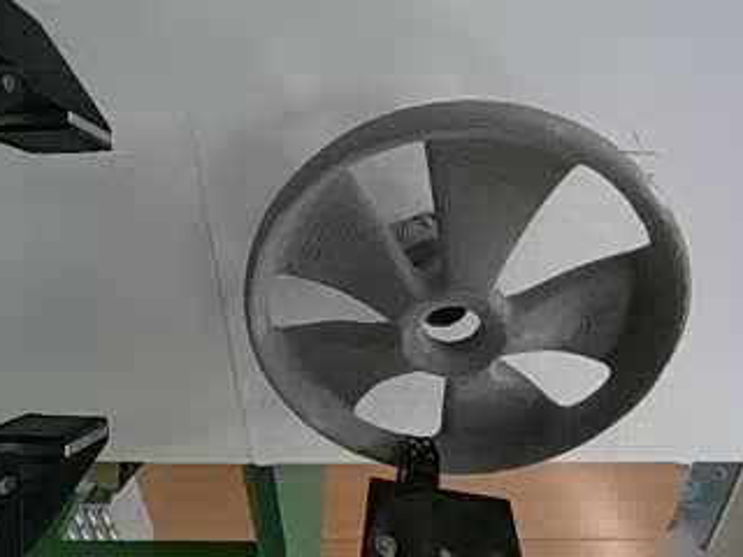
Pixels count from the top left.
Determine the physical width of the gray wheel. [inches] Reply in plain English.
10.5 inches or so.
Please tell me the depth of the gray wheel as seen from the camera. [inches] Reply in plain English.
It's 13.4 inches away.
